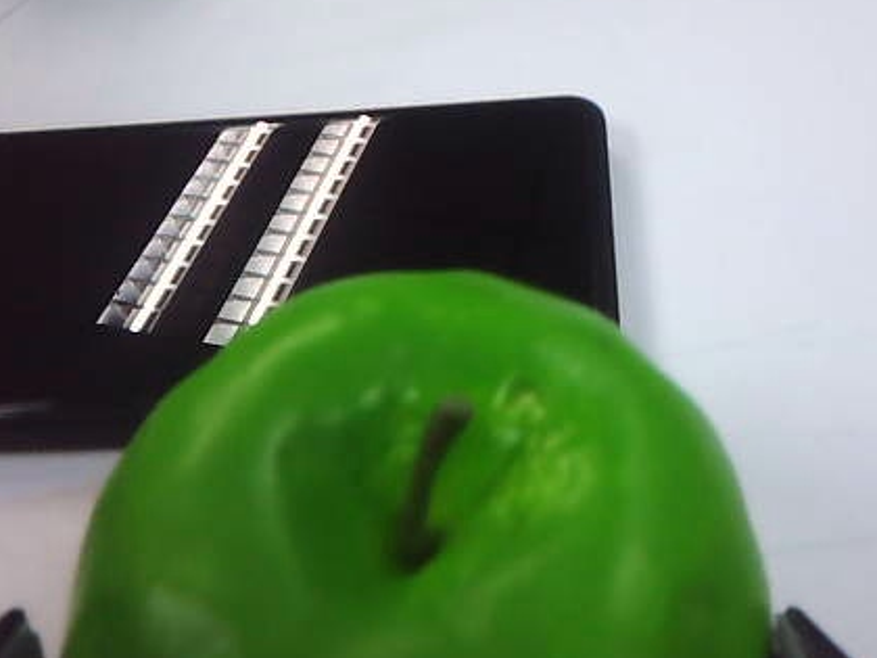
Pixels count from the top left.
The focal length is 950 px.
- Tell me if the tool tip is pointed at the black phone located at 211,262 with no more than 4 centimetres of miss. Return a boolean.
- false
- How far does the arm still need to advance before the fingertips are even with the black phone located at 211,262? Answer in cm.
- 10 centimetres
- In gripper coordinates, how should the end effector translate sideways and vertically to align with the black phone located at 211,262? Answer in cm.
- left 5 centimetres, down 2 centimetres
